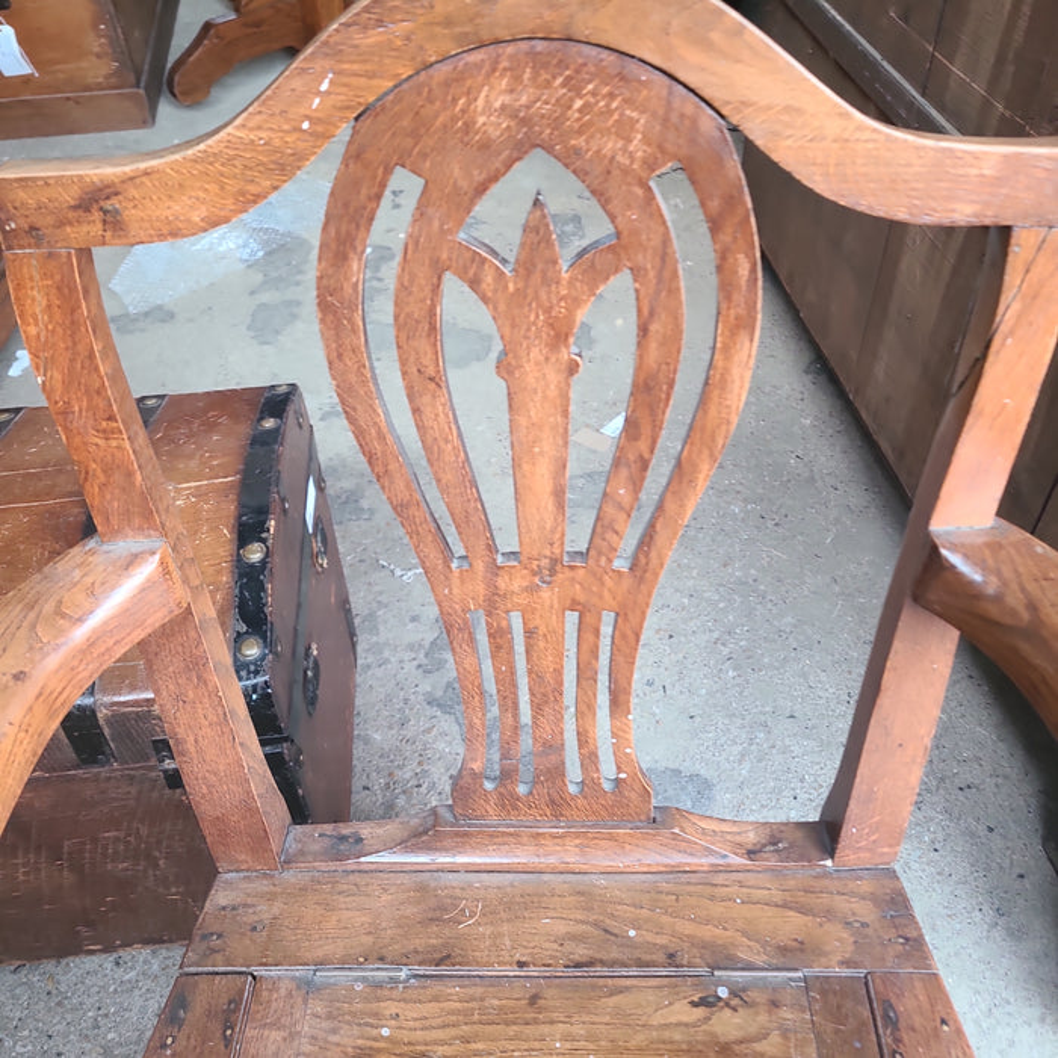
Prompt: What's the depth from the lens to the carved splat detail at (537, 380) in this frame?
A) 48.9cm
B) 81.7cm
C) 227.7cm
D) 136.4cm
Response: B

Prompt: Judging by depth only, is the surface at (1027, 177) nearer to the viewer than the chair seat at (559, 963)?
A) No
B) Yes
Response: B

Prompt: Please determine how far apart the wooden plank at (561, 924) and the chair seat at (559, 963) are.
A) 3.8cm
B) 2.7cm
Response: B

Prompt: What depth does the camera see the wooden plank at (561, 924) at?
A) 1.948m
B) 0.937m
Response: B

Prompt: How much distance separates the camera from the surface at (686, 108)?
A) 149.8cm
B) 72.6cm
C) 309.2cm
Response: B

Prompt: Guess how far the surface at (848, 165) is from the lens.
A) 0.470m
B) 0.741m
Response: B

